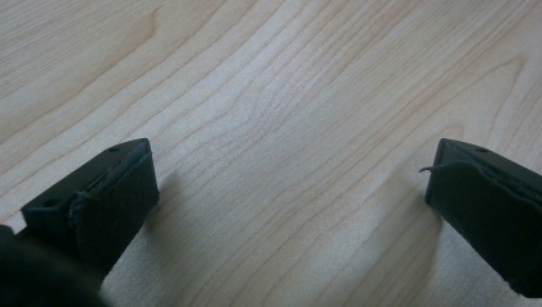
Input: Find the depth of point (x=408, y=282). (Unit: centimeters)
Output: Roughly 8.9 centimeters.
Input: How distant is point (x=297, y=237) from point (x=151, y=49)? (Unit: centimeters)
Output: Roughly 10.1 centimeters.
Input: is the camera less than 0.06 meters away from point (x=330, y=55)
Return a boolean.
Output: False
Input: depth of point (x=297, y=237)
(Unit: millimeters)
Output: Roughly 93 millimeters.
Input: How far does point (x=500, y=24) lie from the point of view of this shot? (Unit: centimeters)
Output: Roughly 12.9 centimeters.
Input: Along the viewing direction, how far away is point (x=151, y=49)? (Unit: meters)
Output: Roughly 0.122 meters.
